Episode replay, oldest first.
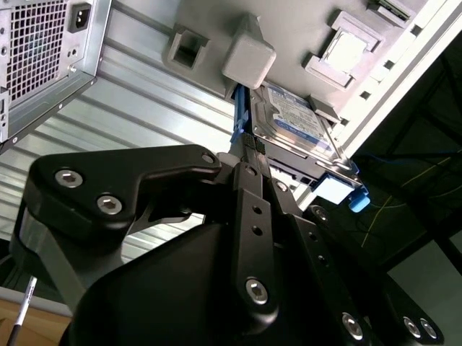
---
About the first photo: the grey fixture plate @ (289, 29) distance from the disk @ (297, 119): 10 cm
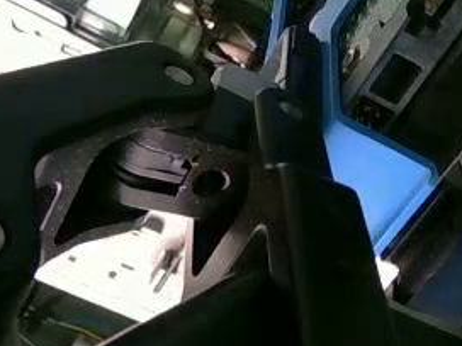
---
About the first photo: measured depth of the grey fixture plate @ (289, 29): 29 cm
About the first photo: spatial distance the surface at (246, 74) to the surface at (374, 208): 151 cm
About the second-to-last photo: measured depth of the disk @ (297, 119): 26 cm
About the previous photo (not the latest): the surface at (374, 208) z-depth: 148 cm
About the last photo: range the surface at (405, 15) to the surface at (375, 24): 1 cm
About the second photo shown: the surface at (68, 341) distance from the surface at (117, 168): 185 cm
